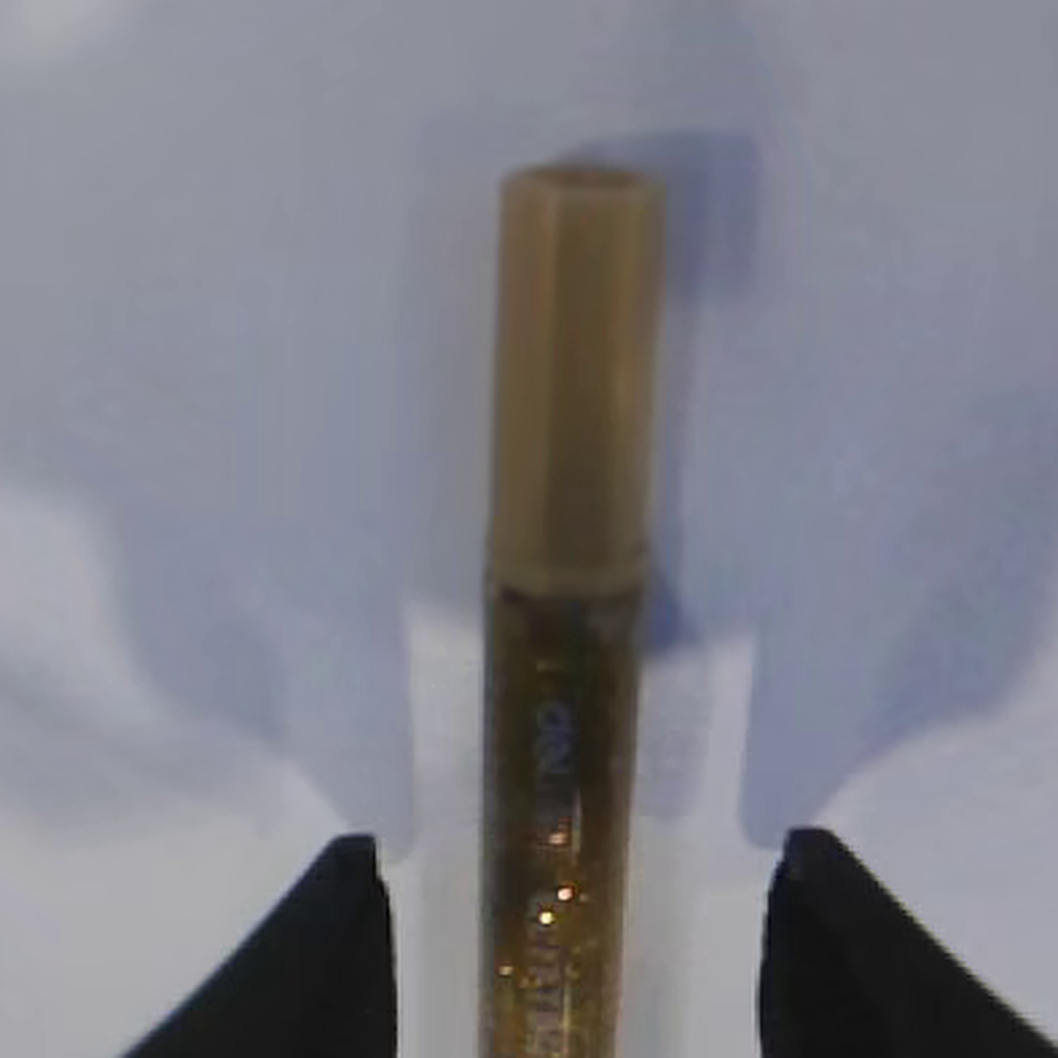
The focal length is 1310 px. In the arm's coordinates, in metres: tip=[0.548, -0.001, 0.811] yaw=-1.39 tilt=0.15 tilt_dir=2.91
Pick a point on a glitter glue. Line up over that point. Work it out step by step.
Glitter glue: pixel (559, 809)
Where the gripper would land: (574, 851)
Gap right in the image ≈ -0.001 m
Gap up in the image ≈ 0.004 m
Image right, in the arm's axes = (cos(yaw), sin(yaw)) = (cos(-1.39), sin(-1.39)) = (0.180, -0.984)
Image up, in the arm's axes = (-sin(yaw), cos(yaw)) = (0.984, 0.180)
Move = gap right * image right + gap up * image up = -0.001 * (0.180, -0.984) + 0.004 * (0.984, 0.180) = (0.004, 0.002) m
Goal = tip + move = (0.548, -0.001) + (0.004, 0.002) = (0.552, 0.001) m
Length of the move = sqrt(0.004^2 + 0.002^2) = 0.004 m
Already lined up (within 0.02 m)? 0.004 < 0.02, so yes
